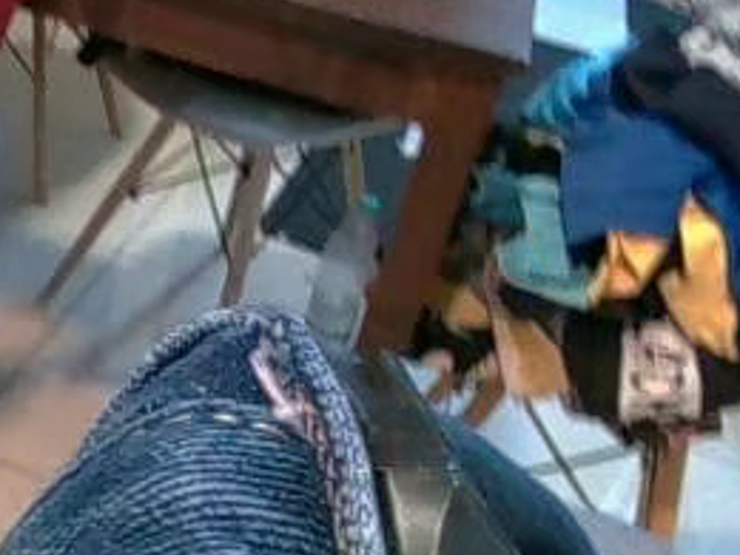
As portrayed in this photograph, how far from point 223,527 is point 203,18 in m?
0.778

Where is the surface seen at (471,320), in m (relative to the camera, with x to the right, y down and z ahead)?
(0.078, 0.035, 0.974)

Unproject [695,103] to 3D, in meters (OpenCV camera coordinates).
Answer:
(0.242, -0.133, 0.934)

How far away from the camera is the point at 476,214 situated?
1000mm

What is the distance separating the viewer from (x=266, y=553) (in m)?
0.071

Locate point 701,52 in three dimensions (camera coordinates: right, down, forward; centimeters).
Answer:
(25.5, -17.8, 96.4)

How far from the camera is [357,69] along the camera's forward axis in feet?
2.682

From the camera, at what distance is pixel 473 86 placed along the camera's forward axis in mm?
811

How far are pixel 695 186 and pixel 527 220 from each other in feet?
0.439

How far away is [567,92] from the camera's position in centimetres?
106.9

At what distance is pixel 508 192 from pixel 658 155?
0.425 ft

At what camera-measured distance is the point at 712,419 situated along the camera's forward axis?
925 millimetres

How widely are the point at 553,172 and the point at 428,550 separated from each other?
98.0 cm

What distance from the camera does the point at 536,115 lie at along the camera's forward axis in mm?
1094

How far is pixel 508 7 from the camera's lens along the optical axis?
921 mm

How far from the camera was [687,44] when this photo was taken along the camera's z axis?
977 millimetres
